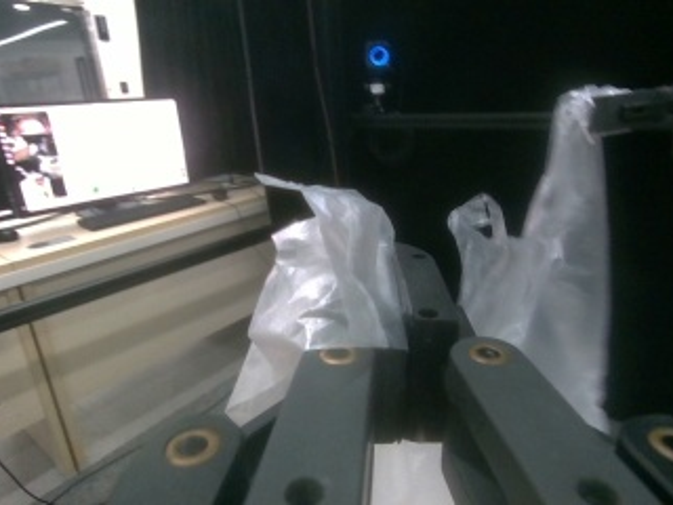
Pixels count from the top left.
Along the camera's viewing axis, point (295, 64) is 4.9 feet out.
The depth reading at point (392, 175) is 5.3 feet.
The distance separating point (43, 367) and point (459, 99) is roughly 5.0 feet.
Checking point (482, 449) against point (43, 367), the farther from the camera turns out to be point (43, 367).
